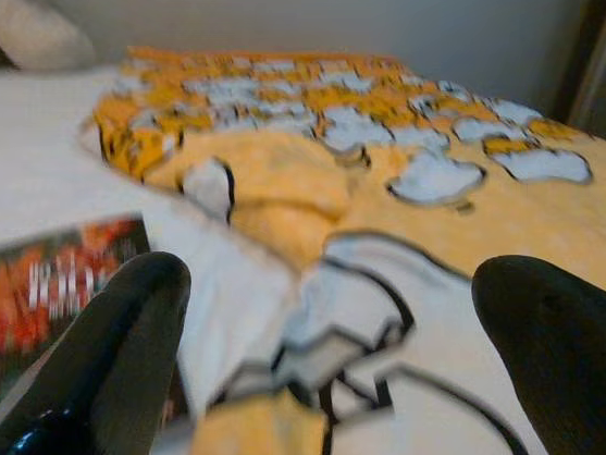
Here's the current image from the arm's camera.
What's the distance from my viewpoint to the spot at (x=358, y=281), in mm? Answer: 276 millimetres from the camera.
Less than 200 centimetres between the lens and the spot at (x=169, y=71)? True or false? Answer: true
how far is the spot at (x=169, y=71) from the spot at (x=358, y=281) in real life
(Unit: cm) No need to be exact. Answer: It's about 91 centimetres.
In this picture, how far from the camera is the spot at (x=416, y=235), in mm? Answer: It's roughly 304 millimetres from the lens.
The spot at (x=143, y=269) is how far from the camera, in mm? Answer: It's roughly 88 millimetres from the lens.
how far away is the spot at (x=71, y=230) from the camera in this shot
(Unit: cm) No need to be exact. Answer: 36 centimetres.
